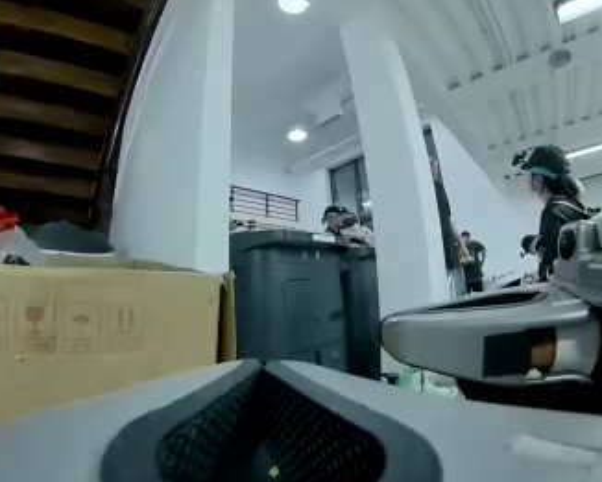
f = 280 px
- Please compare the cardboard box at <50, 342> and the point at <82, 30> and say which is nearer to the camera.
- The cardboard box at <50, 342> is the nearer one.
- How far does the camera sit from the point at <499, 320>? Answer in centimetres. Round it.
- I'd say 10 cm.
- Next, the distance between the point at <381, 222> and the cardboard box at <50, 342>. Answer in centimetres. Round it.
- 120 cm
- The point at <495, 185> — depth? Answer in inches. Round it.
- Roughly 189 in from the viewpoint.
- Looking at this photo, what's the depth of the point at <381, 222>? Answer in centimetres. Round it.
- About 123 cm.
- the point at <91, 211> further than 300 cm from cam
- No.
